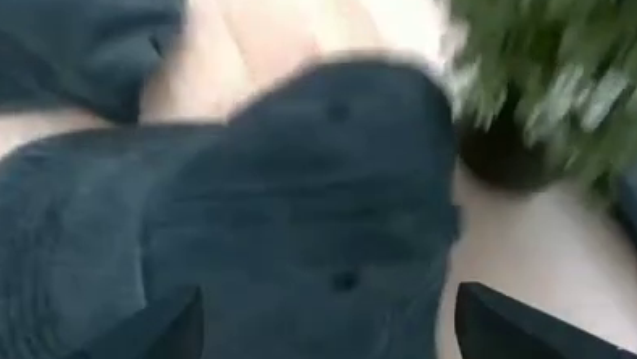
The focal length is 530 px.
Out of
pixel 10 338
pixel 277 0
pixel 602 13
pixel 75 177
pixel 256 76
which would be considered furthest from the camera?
pixel 277 0

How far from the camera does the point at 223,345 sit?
0.18 m

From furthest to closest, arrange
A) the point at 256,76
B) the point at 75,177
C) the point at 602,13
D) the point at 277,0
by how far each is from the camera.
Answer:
the point at 277,0 > the point at 256,76 > the point at 75,177 > the point at 602,13

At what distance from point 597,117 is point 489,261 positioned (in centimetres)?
13.1

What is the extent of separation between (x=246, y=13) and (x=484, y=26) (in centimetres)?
18.3

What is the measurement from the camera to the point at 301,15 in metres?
0.34

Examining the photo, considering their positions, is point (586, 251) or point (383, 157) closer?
point (383, 157)

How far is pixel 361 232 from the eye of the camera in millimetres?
184

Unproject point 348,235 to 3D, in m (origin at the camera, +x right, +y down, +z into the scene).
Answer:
(0.010, 0.020, 0.184)

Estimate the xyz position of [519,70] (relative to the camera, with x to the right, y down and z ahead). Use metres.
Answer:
(0.065, -0.035, 0.178)

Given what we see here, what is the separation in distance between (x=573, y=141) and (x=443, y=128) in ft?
0.15

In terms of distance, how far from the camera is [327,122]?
20.0 cm

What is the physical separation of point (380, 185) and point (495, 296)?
0.09 m

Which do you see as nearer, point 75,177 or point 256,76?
point 75,177

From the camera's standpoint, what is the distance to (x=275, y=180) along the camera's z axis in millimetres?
195

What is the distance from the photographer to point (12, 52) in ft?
0.79

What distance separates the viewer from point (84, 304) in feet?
0.61

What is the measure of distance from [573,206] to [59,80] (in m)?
0.28

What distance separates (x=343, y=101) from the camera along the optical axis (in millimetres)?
207

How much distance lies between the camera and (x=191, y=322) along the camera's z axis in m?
0.09

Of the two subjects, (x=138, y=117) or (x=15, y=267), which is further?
(x=138, y=117)

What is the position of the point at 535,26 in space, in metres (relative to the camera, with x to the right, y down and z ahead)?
(0.066, -0.046, 0.169)

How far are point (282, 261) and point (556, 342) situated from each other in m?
0.12
